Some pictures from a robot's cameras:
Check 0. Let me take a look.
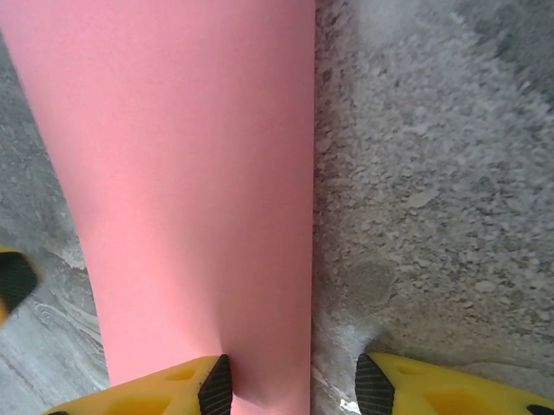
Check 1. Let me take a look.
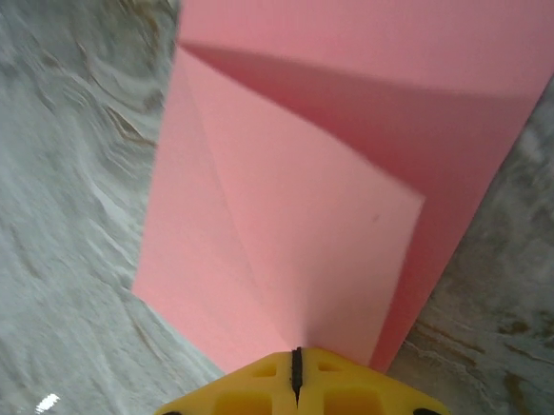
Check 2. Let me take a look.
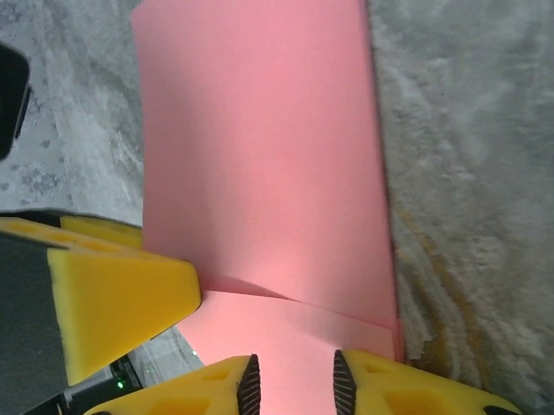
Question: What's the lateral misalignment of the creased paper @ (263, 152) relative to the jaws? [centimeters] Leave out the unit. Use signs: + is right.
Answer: -0.9

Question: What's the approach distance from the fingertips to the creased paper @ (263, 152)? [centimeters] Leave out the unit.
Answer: 3.2

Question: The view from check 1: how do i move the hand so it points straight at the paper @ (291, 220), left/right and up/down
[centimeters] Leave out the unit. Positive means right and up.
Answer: [-0.1, 3.2]

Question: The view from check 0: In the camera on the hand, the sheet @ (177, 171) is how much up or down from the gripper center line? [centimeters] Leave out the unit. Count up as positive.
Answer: 4.4

